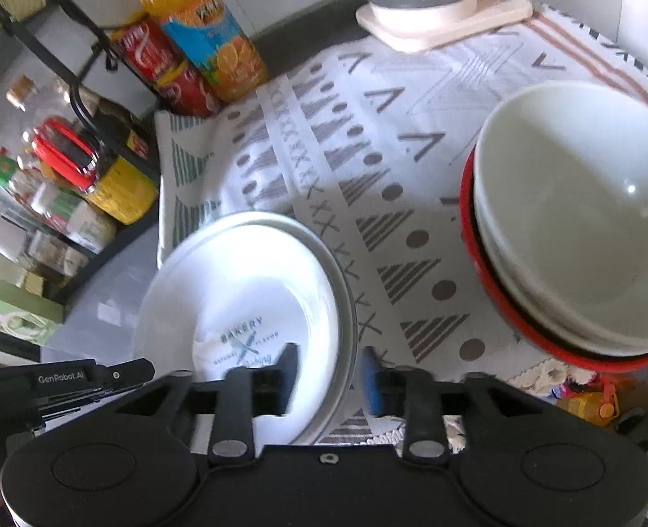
the spot at pixel <61, 204> depth (mm) = 344
the spot at pixel <125, 96> z distance from camera (mm) = 394
depth difference (the spot at pixel <248, 209> farther than the spot at pixel <584, 110>) (mm) = 190
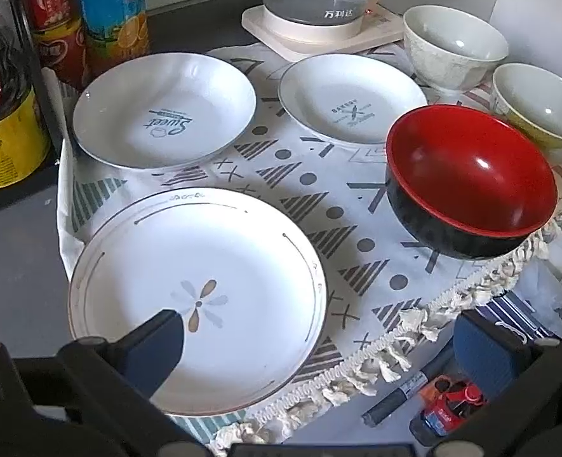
the spot at pixel <363, 426> depth (mm) = 1074
the spot at pixel <256, 268> z distance from camera (mm) = 404
depth difference (the spot at pixel <482, 4> farther than the spot at pixel <262, 259>) (mm) = 678
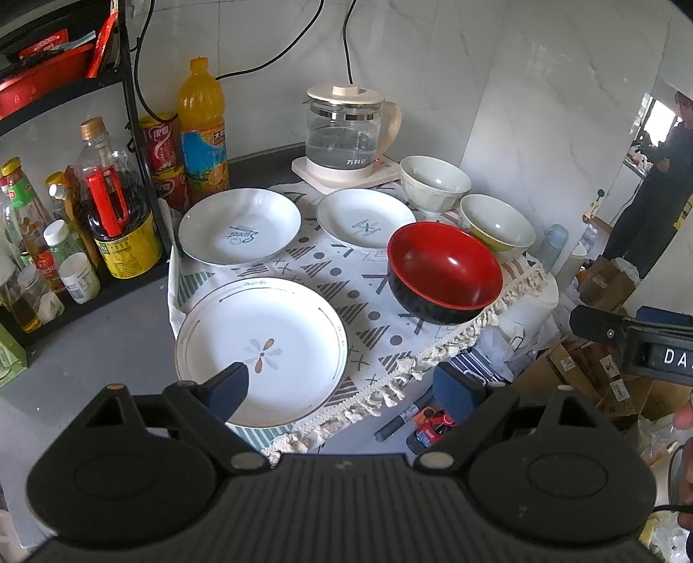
the spot at pixel <266, 57> depth (mm) = 497
the spot at pixel <475, 280> z distance from camera (mm) = 460
depth difference (the spot at pixel <363, 441> farther than the spot at pixel <545, 526>) (mm) = 988
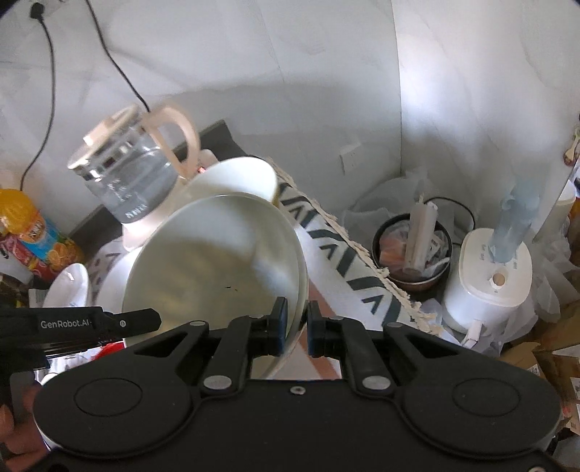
the spot at pixel <196, 32> depth (mm) = 378
the spot at pixel <488, 70> z distance from camera (mm) = 423
depth difference (the spot at pixel <445, 71> farther than the spot at pixel <475, 359>) (mm) = 483
